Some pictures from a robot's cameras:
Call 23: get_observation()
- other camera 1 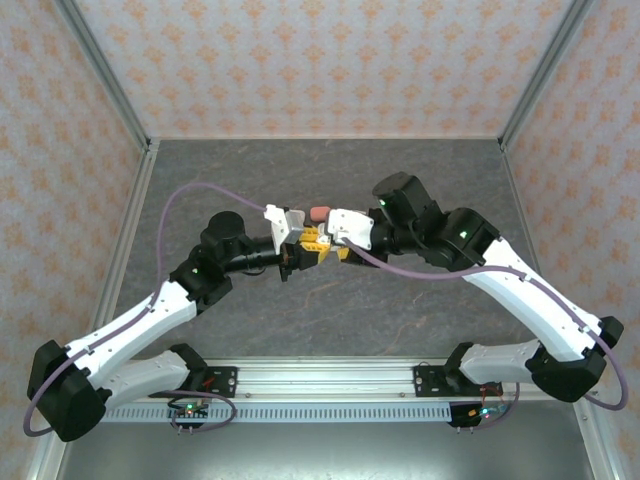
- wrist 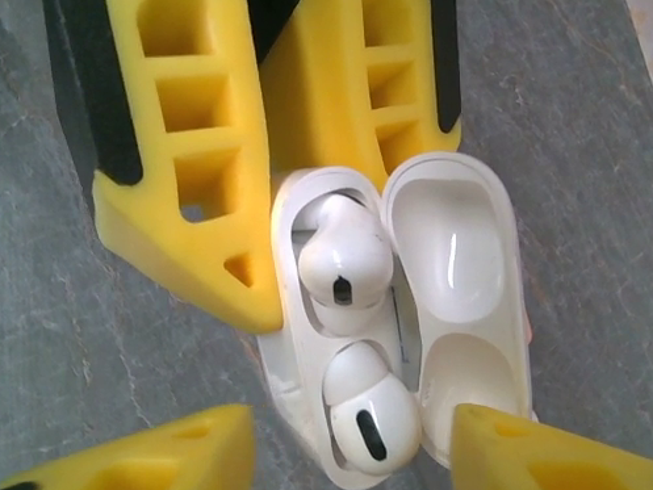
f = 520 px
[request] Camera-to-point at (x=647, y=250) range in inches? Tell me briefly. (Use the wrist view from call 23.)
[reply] It's roughly 21.1 inches from the lens.
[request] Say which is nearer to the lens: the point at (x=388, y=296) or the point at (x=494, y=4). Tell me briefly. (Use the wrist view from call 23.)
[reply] The point at (x=388, y=296) is closer.
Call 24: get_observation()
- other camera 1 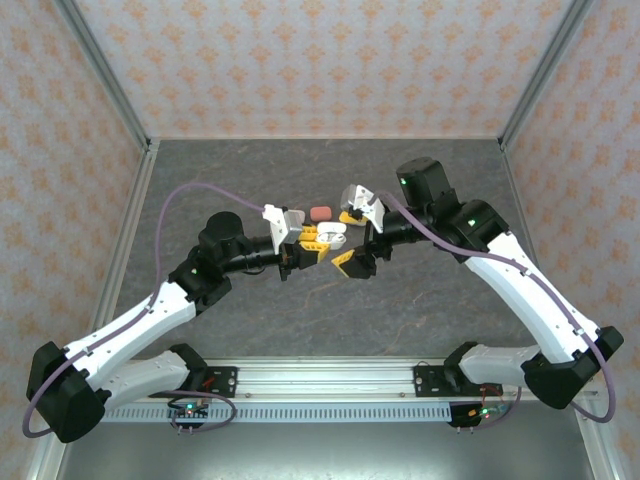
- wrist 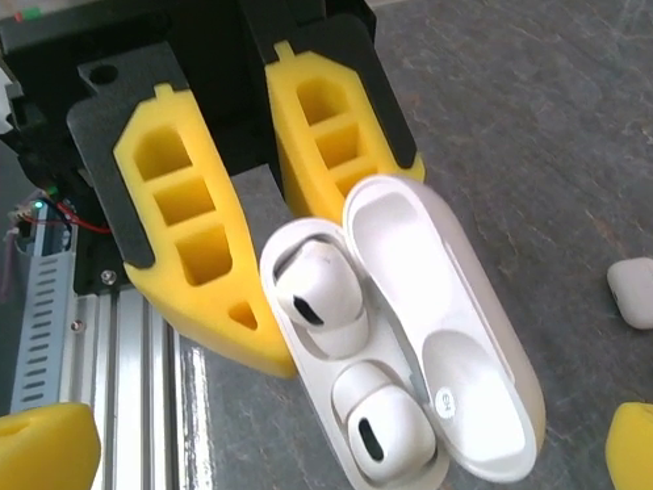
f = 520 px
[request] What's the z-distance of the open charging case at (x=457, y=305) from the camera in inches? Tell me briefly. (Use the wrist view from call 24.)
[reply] 3.5 inches.
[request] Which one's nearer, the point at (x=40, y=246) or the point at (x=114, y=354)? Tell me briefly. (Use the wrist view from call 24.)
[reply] The point at (x=114, y=354) is the nearer one.
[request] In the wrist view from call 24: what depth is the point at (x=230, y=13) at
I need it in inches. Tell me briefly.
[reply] It's roughly 4.9 inches from the lens.
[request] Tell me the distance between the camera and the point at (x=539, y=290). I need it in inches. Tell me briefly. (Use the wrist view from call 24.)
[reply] Around 17.0 inches.
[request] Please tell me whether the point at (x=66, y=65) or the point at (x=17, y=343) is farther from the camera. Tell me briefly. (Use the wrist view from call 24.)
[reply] That would be the point at (x=17, y=343).
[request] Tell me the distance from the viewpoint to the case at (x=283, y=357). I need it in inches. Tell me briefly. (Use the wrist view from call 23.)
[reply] 3.4 inches from the camera.
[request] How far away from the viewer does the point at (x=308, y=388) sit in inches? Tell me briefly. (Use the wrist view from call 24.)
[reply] Close to 4.0 inches.
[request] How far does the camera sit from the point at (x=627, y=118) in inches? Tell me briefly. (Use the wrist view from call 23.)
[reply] Approximately 23.1 inches.
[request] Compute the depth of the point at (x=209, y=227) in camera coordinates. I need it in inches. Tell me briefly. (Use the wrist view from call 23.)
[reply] I'd estimate 3.0 inches.
